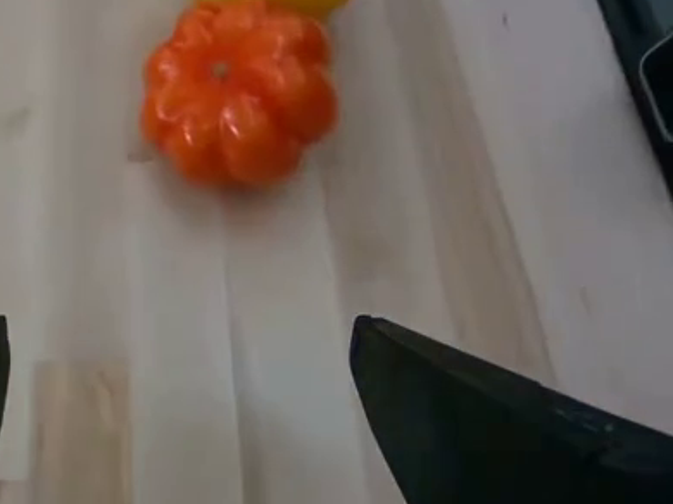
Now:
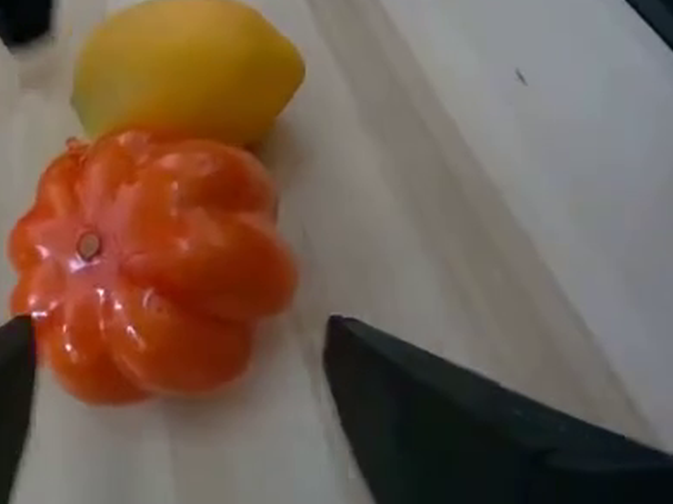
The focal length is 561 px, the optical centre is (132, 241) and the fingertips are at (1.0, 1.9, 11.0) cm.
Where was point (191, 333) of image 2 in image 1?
[272, 137]
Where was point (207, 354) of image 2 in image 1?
[277, 156]
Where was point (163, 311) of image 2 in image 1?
[260, 120]
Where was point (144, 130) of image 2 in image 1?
out of view
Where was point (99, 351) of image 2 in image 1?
[209, 140]
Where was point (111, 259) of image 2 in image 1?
[231, 81]
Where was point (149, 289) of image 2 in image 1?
[254, 104]
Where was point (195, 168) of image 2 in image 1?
[294, 29]
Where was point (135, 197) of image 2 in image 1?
[254, 42]
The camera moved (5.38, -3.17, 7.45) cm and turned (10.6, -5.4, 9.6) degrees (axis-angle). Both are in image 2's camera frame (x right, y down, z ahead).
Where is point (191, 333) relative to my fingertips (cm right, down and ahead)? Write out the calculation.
Match in image 1: (272, 137)
Lens distortion: small
Corrected for the turn = (272, 137) rotated by (-10.6, 5.4, -9.6) degrees = (315, 214)
Parallax in x = 315 - 191 = 124 px
Pixels from centre = 315 - 132 = 183 px
Depth = (focal length × move right - pixels from centre × move ahead) / parallax = (561 × 5.38 - 183 × 7.45) / 124 = (3018.18 - 1363.35) / 124 = 1654.83 / 124 = 13.3 cm
Right of the camera = (x - centre x) × depth / focal length = (191 - 132) × 13.3 / 561 = 1.4 cm
Down from the camera = (y - centre y) × depth / focal length = (333 - 241) × 13.3 / 561 = 2.2 cm
Offset = (right, down, depth) - fingertips = (1.4, 2.2, 13.3) - (1.0, 1.9, 11.0) = (0.4, 0.3, 2.3) cm
Between the fingers? no
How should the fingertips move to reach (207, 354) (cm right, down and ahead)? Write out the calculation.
Match in image 1: (277, 156)
Lens distortion: small
Corrected for the turn = (277, 156) rotated by (-10.6, 5.4, -9.6) degrees = (324, 231)
Parallax in y = 231 - 354 = -123 px
Pixels from centre = 231 - 241 = -10 px
Depth = (focal length × move down - pixels from centre × move ahead) / parallax = (561 × (-3.17) - (-10) × 7.45) / (-123) = (-1778.37 - (-74.5)) / (-123) = -1703.87 / (-123) = 13.9 cm
Right of the camera = (x - centre x) × depth / focal length = (207 - 132) × 13.9 / 561 = 1.9 cm
Down from the camera = (y - centre y) × depth / focal length = (354 - 241) × 13.9 / 561 = 2.8 cm
Offset = (right, down, depth) - fingertips = (1.9, 2.8, 13.9) - (1.0, 1.9, 11.0) = (0.9, 0.9, 2.9) cm
Between the fingers? no
